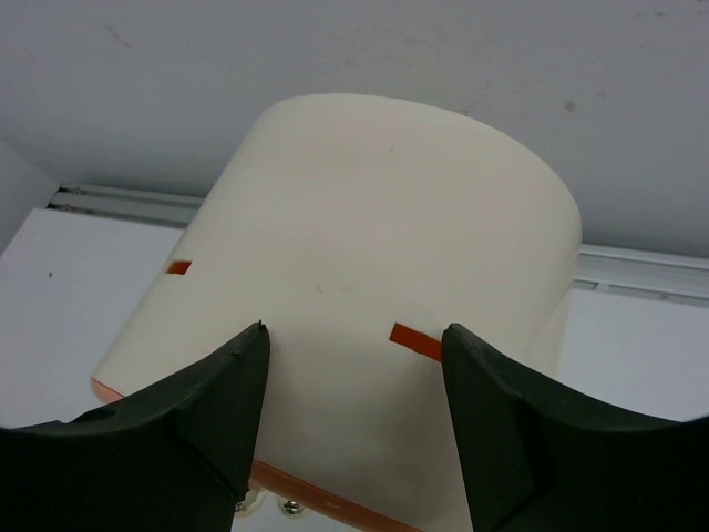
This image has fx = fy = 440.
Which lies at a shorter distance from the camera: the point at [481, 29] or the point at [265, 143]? The point at [265, 143]
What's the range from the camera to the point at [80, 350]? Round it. 48 centimetres
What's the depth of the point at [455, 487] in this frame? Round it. 14 centimetres
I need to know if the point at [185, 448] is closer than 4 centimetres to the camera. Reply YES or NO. NO
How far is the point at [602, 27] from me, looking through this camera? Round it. 27 centimetres
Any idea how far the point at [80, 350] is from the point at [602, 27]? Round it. 57 centimetres
